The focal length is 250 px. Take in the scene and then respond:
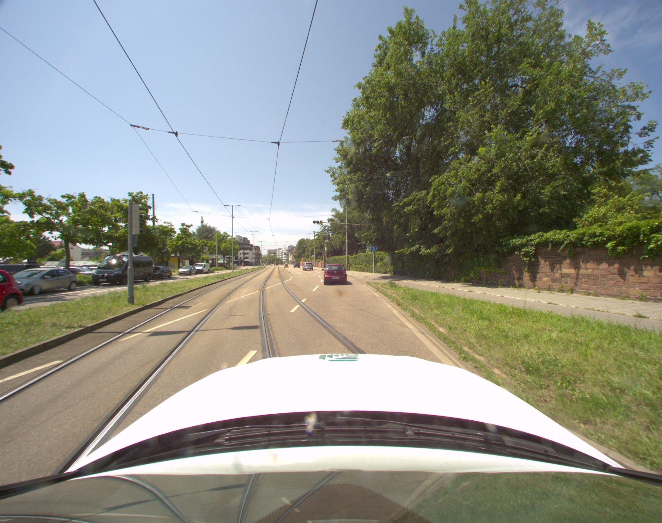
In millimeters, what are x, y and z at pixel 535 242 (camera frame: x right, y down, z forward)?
(8641, -759, 10702)

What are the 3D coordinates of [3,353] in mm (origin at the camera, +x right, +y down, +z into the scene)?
(-5484, 1527, 4091)

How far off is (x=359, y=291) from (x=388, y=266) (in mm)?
12708

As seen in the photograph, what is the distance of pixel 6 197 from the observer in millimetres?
15812

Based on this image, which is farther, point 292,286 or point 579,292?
point 292,286

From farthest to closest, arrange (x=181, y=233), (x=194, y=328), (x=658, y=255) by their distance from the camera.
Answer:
(x=181, y=233) > (x=658, y=255) > (x=194, y=328)

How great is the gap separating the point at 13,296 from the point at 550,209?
805 inches

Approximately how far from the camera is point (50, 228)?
18.0 m

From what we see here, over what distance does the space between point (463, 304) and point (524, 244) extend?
6358mm

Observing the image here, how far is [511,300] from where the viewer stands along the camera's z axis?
886 cm

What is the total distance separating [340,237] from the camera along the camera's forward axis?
5011cm

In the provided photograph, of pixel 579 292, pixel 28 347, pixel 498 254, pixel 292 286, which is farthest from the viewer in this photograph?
pixel 292 286

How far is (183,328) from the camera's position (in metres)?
6.21

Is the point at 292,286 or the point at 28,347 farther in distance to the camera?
the point at 292,286

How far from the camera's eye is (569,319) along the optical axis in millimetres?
5436

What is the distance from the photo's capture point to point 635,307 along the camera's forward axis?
6947mm

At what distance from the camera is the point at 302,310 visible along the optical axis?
8.23 meters

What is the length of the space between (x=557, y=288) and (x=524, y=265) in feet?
5.57

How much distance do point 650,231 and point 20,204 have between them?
3227 centimetres

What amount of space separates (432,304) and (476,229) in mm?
6995

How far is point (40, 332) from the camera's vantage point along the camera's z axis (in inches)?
205

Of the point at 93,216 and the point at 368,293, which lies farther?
the point at 93,216

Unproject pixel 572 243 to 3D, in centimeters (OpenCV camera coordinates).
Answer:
(901, -63, 944)
